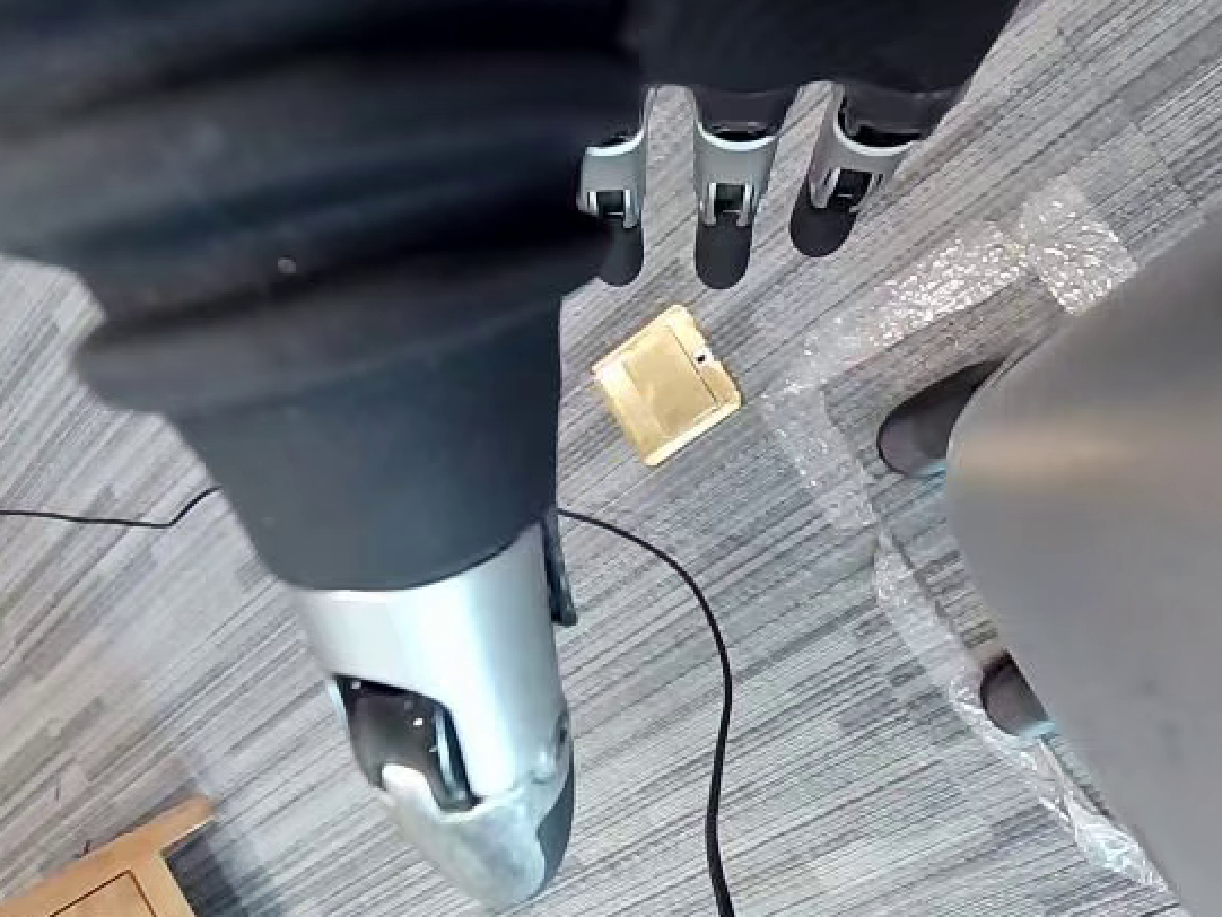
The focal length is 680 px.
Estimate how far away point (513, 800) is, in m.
0.101
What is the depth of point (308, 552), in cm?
6.3
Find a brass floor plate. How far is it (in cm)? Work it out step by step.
Pixel: (667, 382)
Edges: (632, 337), (698, 436)
Size in pixels = sqrt((698 - 632)^2 + (436 - 337)^2) = 119 px
Real size ≈ 11.4 cm
Depth = focal length * real size / size in pixels = 680 * 11.4 / 119 = 65.1 cm
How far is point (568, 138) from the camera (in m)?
0.049
